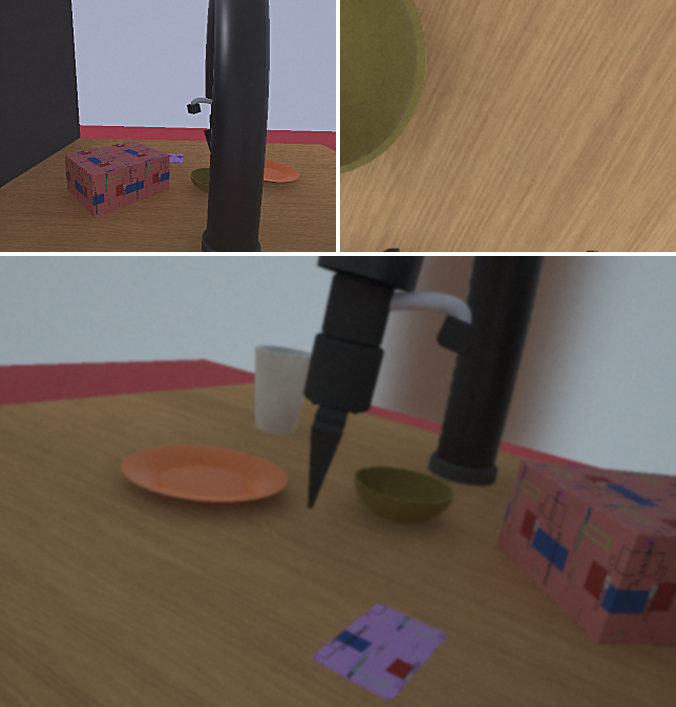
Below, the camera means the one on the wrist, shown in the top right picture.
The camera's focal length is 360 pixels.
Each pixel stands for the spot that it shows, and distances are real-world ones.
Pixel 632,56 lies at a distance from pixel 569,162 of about 0.058 metres.
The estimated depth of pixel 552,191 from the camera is 0.186 metres.
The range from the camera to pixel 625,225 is 0.190 metres.
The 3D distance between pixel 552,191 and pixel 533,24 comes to 0.082 metres.
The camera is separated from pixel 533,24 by 0.167 metres.
